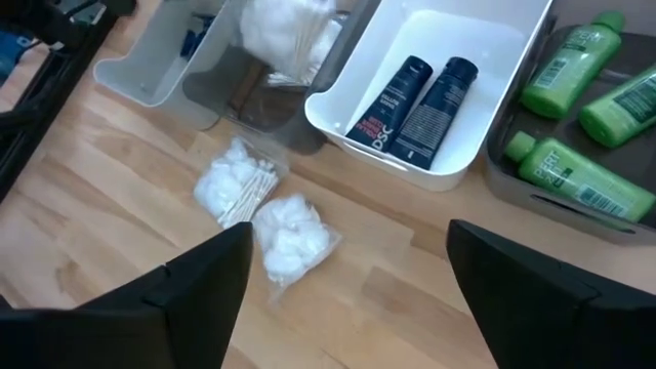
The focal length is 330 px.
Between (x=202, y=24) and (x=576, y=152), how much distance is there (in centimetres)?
45.7

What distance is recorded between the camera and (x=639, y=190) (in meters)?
0.233

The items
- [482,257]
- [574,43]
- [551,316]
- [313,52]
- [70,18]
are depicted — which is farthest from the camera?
[70,18]

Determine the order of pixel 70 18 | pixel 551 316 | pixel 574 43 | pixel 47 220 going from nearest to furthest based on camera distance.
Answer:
pixel 551 316 < pixel 574 43 < pixel 47 220 < pixel 70 18

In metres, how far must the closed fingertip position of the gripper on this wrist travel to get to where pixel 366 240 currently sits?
0.205

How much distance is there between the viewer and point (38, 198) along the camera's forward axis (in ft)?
1.567

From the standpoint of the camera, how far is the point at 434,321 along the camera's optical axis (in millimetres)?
273

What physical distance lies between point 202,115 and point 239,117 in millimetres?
41

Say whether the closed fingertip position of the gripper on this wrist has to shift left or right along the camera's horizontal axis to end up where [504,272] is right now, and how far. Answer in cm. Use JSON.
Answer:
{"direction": "right", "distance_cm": 3.2}

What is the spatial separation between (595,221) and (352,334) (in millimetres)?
203

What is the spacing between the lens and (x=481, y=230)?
0.317ft

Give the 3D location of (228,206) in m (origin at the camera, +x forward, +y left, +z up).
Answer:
(0.343, 0.102, -0.023)

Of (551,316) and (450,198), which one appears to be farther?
(450,198)

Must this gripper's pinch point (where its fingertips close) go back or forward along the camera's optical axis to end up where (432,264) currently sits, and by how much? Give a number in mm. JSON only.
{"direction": "forward", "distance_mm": 176}

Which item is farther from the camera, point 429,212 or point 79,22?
point 79,22

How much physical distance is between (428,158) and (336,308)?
15.9 cm

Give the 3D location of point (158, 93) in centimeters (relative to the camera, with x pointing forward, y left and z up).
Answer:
(45.0, 22.9, 12.3)

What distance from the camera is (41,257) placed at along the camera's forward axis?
44.1 cm

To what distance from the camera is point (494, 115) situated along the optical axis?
8.76 inches

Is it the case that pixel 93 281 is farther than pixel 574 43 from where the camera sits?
Yes

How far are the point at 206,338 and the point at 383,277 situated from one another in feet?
0.786

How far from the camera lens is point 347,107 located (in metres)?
0.328

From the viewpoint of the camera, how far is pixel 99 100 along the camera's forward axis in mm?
493

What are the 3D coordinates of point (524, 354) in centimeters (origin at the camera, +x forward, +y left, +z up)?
(7.4, -4.4, -3.8)

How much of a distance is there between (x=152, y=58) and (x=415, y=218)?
0.389 m

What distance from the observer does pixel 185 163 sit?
40.6 cm

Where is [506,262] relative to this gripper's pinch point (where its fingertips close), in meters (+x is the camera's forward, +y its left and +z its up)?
(-0.031, -0.032, 0.000)
